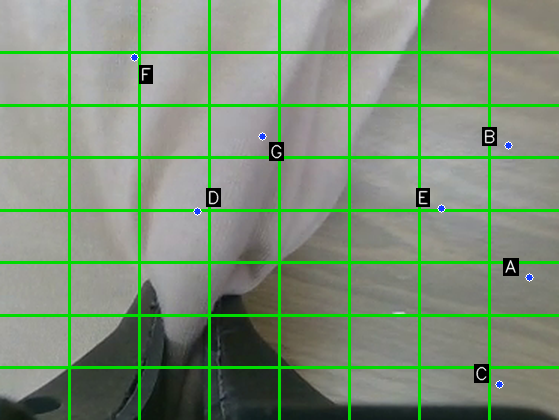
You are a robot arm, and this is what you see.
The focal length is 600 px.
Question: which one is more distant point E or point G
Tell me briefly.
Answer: Point E lies farther out.

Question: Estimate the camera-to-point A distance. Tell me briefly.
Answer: It's about 17.3 cm away.

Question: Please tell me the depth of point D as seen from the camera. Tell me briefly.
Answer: Maybe 14.2 cm.

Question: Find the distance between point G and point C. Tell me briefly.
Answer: Somewhere around 10.1 cm.

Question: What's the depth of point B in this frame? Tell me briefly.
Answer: 16.9 cm from the camera.

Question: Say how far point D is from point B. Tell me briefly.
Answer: It comes to 8.8 cm.

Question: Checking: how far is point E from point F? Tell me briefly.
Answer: They're about 9.4 cm apart.

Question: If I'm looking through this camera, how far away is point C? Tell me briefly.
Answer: 17.7 cm from the camera.

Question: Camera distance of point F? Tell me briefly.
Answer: About 15.9 cm from the camera.

